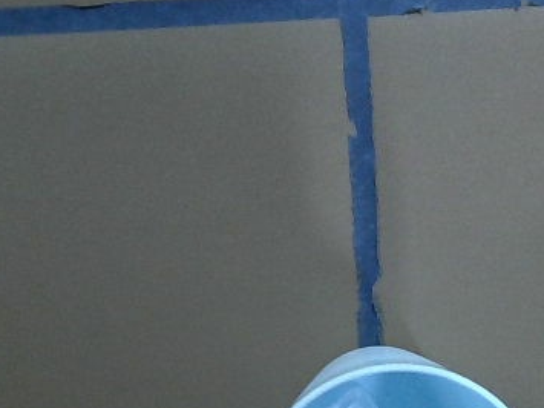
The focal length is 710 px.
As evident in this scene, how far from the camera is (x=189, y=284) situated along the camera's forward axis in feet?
0.85

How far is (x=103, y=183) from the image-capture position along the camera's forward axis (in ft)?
0.86

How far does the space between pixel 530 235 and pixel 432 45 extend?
7.7cm

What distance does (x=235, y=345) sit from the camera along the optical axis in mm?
258

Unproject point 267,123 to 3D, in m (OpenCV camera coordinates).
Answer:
(-0.001, -0.029, 0.258)

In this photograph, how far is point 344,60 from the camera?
0.841ft

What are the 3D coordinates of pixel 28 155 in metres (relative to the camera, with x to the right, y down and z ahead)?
(-0.086, -0.017, 0.265)

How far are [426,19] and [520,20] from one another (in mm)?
34

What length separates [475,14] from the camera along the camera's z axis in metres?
0.25

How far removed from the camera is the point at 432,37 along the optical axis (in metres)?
0.25

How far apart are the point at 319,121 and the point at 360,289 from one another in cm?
6.2

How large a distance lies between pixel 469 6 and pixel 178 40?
0.10m

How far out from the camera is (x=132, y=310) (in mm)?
261

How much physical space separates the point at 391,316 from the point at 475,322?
1.22 inches

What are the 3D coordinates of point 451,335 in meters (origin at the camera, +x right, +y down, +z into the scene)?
(0.065, 0.048, 0.251)

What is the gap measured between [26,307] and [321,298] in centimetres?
10.6

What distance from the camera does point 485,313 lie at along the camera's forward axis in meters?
0.25

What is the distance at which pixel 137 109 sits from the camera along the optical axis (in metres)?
0.26
